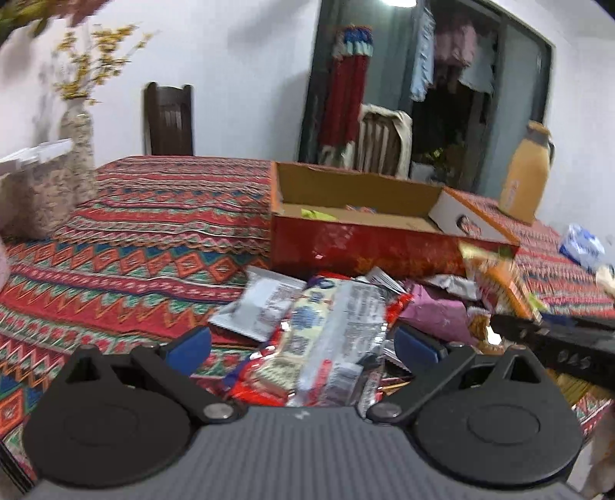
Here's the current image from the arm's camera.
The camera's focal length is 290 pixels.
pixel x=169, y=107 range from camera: 87.4 cm
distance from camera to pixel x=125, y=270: 26.1 cm
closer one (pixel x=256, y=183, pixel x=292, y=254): pixel x=292, y=254
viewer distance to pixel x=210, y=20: 106.3 cm
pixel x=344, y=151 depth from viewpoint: 160.7 cm
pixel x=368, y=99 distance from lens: 192.2 cm
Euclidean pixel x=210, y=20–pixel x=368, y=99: 130.3 cm
